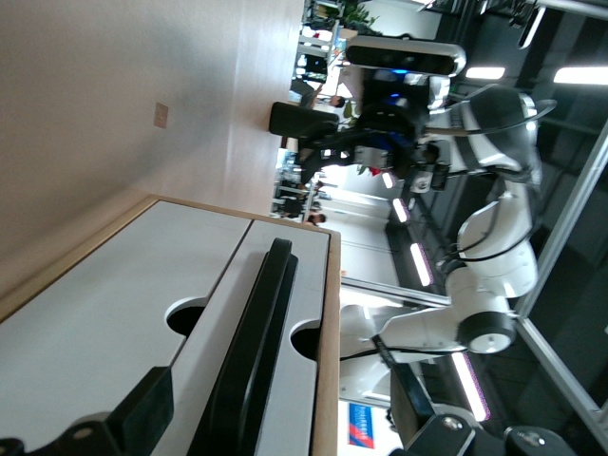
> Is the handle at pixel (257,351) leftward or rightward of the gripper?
Left.
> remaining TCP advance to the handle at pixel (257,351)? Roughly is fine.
Roughly 2cm.
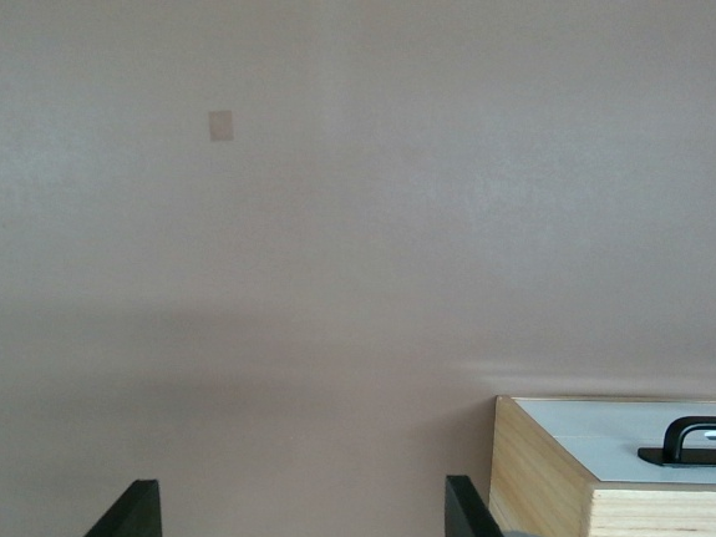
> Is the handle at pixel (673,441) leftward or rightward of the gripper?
Right.
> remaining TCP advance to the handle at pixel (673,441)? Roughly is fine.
Roughly 21cm.
